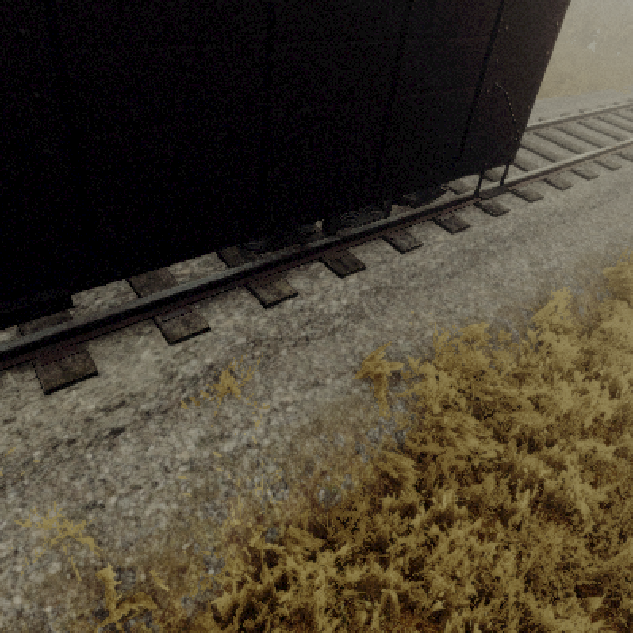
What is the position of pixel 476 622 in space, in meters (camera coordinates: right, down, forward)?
(1.17, 2.16, 3.92)

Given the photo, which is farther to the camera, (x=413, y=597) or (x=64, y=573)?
(x=413, y=597)

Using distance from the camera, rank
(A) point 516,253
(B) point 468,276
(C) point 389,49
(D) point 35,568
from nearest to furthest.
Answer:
1. (D) point 35,568
2. (C) point 389,49
3. (B) point 468,276
4. (A) point 516,253

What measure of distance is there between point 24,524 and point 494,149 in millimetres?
5811

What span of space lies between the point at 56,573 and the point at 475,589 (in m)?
2.85

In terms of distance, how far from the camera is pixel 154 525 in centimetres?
406

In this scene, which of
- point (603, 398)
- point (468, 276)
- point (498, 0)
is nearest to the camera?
point (498, 0)

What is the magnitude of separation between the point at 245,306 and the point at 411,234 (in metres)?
2.74

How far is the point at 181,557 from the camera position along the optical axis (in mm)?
4021

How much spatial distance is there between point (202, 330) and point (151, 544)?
1874mm

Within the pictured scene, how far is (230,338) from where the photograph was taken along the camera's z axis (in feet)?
17.1

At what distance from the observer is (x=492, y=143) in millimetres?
5867

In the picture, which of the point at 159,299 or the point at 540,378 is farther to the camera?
the point at 540,378

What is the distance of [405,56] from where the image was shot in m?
4.16

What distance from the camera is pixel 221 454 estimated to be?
446 centimetres

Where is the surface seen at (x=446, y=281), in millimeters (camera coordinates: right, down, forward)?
(1701, -474, 6484)

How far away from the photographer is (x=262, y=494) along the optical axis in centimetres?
430

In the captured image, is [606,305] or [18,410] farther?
[606,305]

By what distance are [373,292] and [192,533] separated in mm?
3085

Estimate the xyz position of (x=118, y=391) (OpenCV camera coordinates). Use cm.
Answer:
(-166, 59, 466)

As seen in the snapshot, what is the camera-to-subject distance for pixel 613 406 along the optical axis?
5112 millimetres

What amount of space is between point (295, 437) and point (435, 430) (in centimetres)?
137

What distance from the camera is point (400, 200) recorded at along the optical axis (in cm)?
693
